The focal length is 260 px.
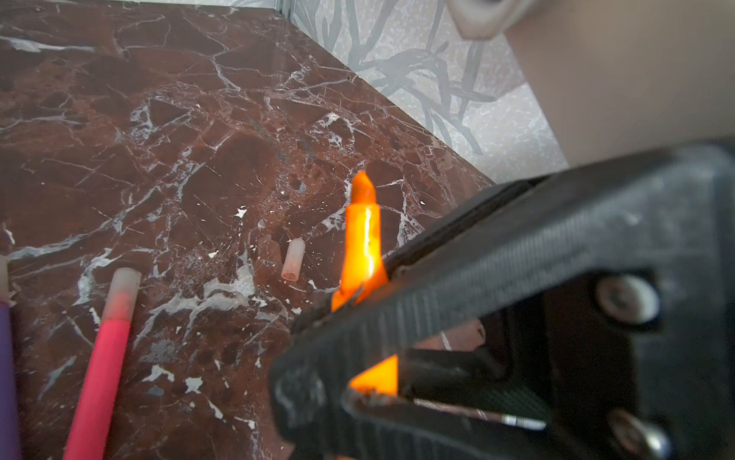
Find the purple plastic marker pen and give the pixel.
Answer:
(6, 378)

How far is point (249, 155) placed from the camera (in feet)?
1.008

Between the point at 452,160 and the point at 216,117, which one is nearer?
the point at 216,117

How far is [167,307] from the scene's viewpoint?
0.628ft

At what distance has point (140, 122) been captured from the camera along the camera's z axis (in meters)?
0.276

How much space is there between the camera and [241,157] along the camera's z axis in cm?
30.1

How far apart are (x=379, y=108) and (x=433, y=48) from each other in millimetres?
166

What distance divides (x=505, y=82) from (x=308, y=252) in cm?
48.0

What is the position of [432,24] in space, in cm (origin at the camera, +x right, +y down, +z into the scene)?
(13.0, -37.3, 50.3)

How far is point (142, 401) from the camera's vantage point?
0.523 feet

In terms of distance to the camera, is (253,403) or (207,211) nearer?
(253,403)

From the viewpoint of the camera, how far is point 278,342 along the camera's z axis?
0.206m

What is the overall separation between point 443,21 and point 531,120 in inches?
9.57

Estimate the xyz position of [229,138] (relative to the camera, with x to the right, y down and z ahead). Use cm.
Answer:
(-16.5, -10.2, 31.1)

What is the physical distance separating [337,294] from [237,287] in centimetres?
19.0

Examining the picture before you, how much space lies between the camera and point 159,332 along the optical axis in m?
0.182

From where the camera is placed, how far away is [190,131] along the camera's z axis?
0.295 metres

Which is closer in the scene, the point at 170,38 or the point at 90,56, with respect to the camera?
the point at 90,56
